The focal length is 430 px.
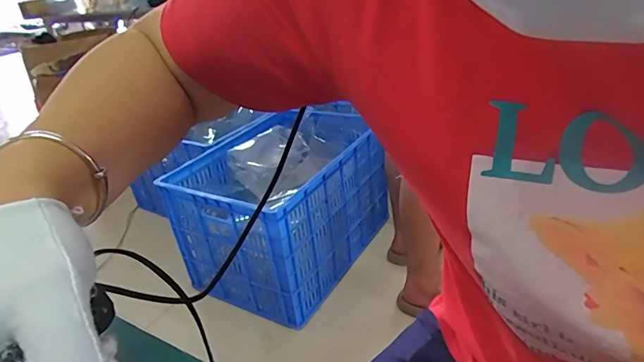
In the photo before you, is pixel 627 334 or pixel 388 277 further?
pixel 388 277

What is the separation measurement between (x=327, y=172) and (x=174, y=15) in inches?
34.85

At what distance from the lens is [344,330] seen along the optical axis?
1298mm

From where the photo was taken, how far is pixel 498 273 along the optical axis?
23.3cm

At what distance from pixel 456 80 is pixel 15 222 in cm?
20.9

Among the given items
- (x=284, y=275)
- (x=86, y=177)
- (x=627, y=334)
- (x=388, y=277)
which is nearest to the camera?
(x=627, y=334)

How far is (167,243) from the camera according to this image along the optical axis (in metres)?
1.289

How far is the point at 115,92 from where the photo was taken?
1.036 ft

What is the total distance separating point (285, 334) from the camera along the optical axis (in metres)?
1.235

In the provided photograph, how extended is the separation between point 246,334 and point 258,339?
0.138ft

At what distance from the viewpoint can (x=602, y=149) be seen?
0.206 meters

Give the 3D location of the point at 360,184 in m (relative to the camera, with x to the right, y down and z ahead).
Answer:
(0.120, 0.010, 1.352)

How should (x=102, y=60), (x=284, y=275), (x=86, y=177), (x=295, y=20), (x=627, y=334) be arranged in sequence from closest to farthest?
1. (x=627, y=334)
2. (x=86, y=177)
3. (x=295, y=20)
4. (x=102, y=60)
5. (x=284, y=275)

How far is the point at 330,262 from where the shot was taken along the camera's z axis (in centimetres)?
127.5

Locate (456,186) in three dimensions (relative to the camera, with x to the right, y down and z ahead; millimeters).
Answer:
(73, 3, 234)

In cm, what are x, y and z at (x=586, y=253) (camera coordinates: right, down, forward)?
(12.8, 3.5, 20.9)

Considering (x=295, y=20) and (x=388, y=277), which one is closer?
(x=295, y=20)

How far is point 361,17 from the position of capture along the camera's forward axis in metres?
0.230

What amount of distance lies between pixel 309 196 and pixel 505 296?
906 mm

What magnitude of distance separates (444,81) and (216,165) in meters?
1.201

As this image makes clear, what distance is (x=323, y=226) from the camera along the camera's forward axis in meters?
1.213

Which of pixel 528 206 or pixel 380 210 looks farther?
pixel 380 210

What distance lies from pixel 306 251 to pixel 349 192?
0.802 feet
